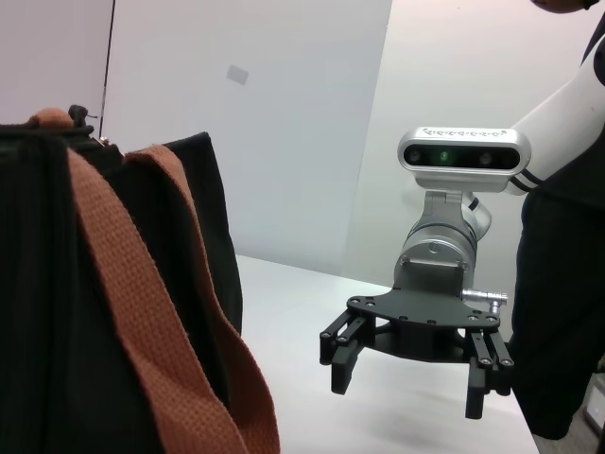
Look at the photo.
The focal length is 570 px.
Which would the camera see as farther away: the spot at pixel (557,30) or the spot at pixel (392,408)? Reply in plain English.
The spot at pixel (557,30) is further away.
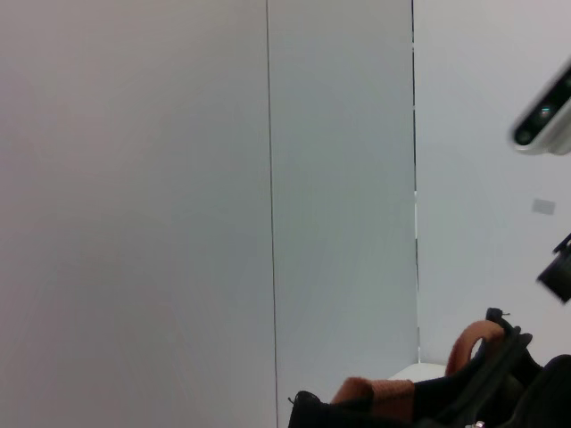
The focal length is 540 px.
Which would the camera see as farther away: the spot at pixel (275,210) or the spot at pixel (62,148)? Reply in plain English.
The spot at pixel (275,210) is further away.
